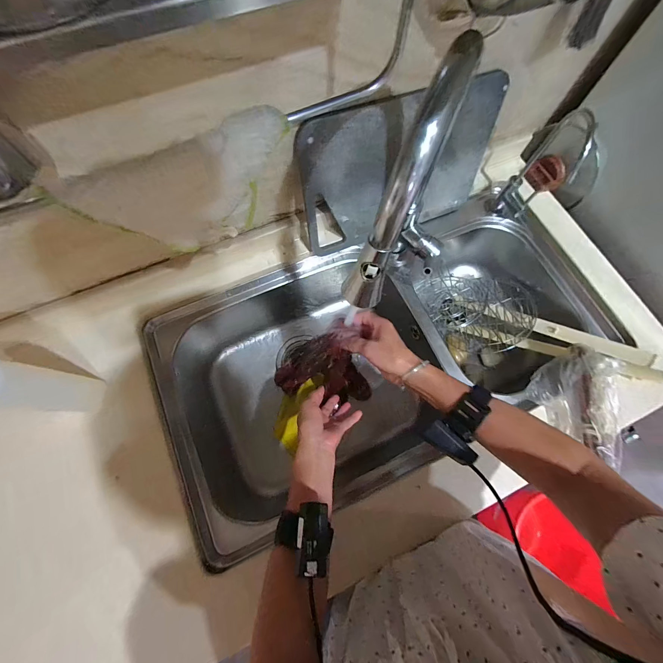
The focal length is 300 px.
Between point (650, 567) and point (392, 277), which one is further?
point (392, 277)

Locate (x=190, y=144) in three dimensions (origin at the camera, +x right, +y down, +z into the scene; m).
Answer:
(-0.130, -0.172, 0.276)

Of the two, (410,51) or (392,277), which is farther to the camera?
(392,277)

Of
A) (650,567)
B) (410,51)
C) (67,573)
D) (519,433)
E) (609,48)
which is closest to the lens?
(650,567)

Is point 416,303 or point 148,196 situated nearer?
point 148,196

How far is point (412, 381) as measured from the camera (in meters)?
0.412

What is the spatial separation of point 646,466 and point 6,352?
2335 mm

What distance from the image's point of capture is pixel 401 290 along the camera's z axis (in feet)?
2.053

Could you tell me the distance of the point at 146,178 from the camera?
282 millimetres

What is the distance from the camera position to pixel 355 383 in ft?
2.309

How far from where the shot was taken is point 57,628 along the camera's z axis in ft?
2.745

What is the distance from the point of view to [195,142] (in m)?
0.276

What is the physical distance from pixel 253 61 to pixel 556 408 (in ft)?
2.146

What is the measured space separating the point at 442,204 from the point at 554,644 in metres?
0.661

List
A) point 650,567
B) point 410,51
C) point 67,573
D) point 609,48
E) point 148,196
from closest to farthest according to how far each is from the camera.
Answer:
point 650,567
point 148,196
point 410,51
point 609,48
point 67,573

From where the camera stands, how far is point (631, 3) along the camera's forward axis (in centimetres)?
46.7

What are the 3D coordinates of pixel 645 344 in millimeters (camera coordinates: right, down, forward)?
(584, 25, 558)

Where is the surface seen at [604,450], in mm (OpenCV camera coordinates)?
(419, 182, 460)

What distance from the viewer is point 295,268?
631 mm

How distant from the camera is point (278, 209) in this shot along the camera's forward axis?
21.53 inches

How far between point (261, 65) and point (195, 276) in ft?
1.125

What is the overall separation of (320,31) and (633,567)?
1.865 ft

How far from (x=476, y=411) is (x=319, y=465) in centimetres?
21.8
